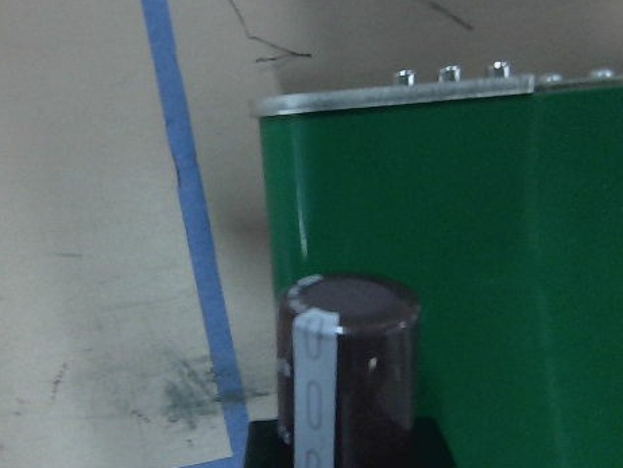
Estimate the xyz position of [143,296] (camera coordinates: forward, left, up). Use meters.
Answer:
(0.258, 0.070, -0.026)

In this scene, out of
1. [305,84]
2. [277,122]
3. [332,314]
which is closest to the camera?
[332,314]

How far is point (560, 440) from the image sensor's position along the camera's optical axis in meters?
0.201

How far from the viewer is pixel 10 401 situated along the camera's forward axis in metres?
0.260

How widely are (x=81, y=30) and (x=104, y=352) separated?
5.17 inches

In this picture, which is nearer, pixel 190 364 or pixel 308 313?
pixel 308 313

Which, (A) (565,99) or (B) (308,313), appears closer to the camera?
(B) (308,313)

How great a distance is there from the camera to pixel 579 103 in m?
0.189

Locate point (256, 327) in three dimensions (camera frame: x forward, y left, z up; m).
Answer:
(0.262, 0.023, -0.039)

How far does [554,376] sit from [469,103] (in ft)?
0.295

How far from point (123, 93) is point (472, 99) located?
0.455 feet

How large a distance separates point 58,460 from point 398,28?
0.754 feet

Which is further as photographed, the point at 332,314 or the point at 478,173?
the point at 478,173

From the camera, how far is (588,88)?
19.0cm

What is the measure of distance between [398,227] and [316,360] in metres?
0.070

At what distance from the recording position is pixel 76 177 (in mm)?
250

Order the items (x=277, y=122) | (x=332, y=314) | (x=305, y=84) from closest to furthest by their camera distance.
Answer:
(x=332, y=314) → (x=277, y=122) → (x=305, y=84)

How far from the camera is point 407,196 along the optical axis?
7.36 inches

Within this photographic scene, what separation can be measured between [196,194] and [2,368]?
4.34 inches

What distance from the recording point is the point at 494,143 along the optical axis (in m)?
0.188

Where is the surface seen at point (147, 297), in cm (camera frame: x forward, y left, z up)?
(25.8, 6.8, -2.6)

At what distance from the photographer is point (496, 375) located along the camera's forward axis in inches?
7.73

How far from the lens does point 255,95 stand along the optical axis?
0.818 feet
